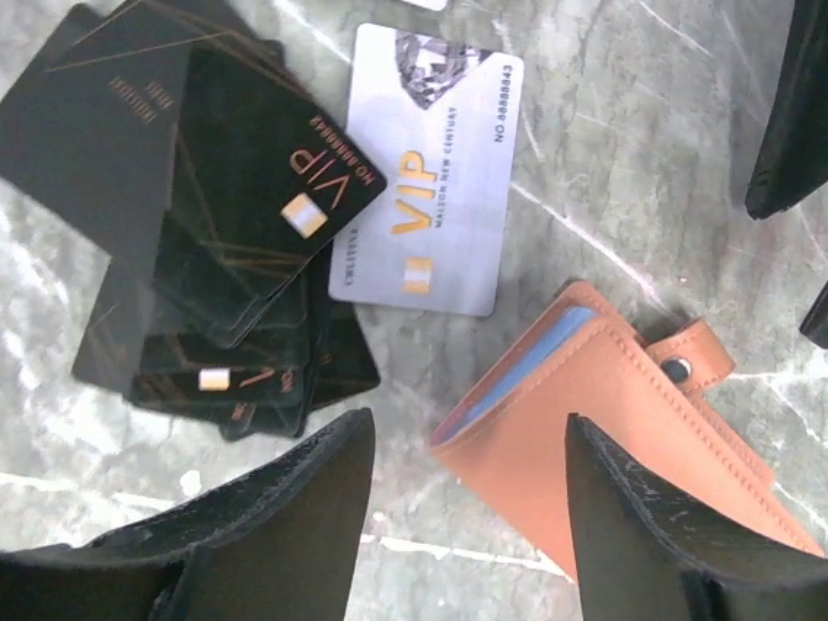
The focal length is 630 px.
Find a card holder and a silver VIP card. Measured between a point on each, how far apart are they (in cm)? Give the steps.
Card holder: at (601, 379), depth ≈ 17.8 cm
Silver VIP card: at (433, 88), depth ≈ 20.0 cm
Difference across the image ≈ 10.4 cm
Depth difference = 20.0 − 17.8 = 2.2 cm
Distance = √(difference across the image² + depth difference²) = √(10.4² + 2.2²) = 10.6 cm
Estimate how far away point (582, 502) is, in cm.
12.2
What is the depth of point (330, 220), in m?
0.192
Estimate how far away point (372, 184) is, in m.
0.193
